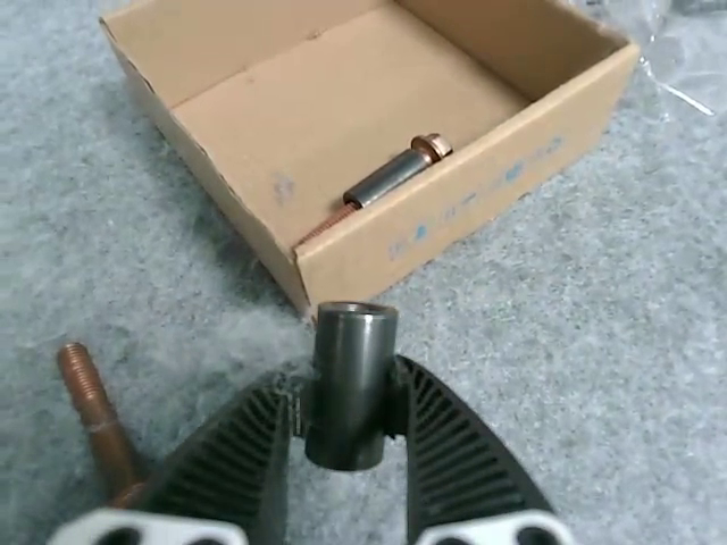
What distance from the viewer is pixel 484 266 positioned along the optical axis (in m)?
0.200

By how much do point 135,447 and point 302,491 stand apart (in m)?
0.057

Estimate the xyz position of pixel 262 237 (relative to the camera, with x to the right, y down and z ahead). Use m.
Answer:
(-0.037, -0.011, 0.167)

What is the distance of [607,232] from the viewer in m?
0.208

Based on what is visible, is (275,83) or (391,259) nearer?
(391,259)

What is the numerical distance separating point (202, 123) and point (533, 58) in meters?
0.156

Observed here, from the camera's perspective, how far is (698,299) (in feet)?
0.625

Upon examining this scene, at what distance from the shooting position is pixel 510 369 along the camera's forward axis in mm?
178

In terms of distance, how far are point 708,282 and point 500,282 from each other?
7.8cm

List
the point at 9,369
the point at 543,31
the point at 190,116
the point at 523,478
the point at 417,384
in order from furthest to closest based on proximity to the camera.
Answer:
the point at 190,116 > the point at 543,31 > the point at 9,369 > the point at 417,384 > the point at 523,478

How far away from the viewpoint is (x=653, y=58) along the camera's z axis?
0.254m

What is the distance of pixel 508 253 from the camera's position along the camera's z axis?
8.00 inches

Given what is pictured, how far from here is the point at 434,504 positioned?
0.082m

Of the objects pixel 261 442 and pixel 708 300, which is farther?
pixel 708 300

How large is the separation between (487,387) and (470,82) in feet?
0.509

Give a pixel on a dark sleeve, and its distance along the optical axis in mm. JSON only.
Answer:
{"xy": [353, 329], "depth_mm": 119}

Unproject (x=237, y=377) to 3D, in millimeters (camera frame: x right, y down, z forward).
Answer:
(-49, 37, 180)

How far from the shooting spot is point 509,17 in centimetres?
23.2
